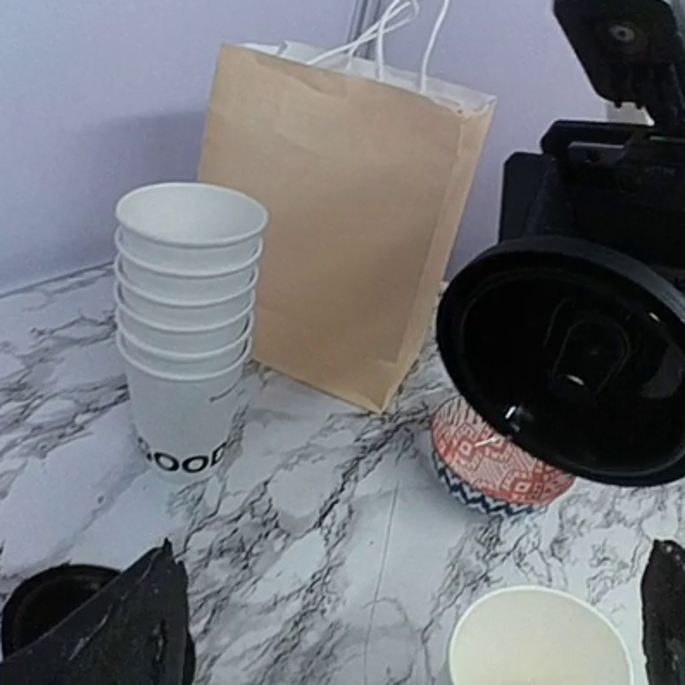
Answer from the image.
remaining TCP advance to the black lid at (571, 347) (inches):
3
sideways move to the top cup at (199, 211) (inches; positive means left):
5
left or right from the gripper to the black lid at (571, 347):
right
gripper move toward the brown bag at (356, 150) (inches; positive means left and up and forward):
(2, 0, 14)
end effector to the top cup at (199, 211) axial (inches):
11
